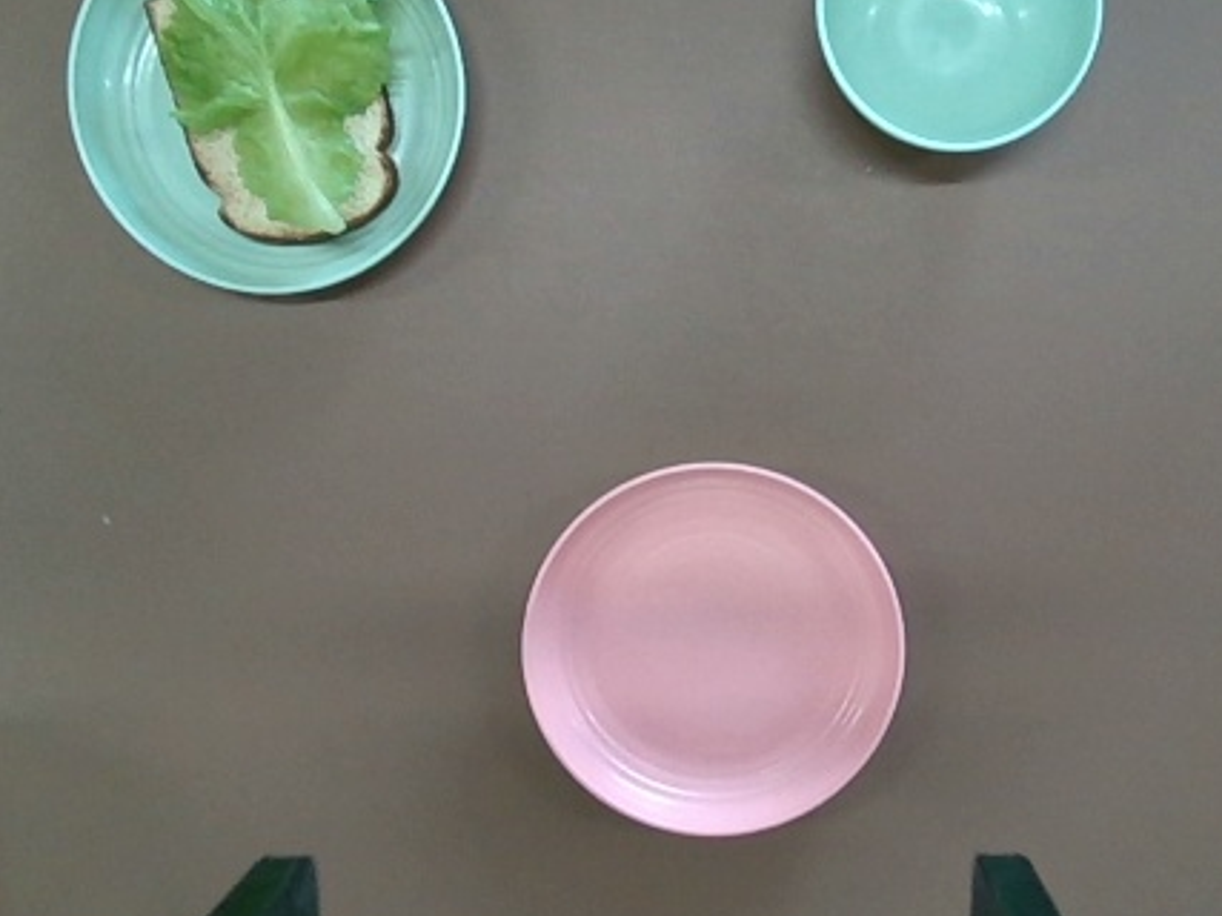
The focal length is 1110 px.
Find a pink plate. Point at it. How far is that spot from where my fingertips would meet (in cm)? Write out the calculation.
Where the fingertips would meet: at (649, 881), depth ≈ 16.4 cm
Pink plate: at (714, 651), depth ≈ 59.7 cm
Forward = object depth − fingertip depth = 59.7 − 16.4 = 43.3 cm
Right of the fingertips ≈ 0.8 cm
Down from the fingertips ≈ 4.0 cm
Straight-line distance = √(forward² + right² + down²) = √(43.3² + 0.8² + 4.0²) = 43.5 cm
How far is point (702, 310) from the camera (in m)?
0.583
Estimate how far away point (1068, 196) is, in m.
0.575
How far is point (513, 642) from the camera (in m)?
0.601
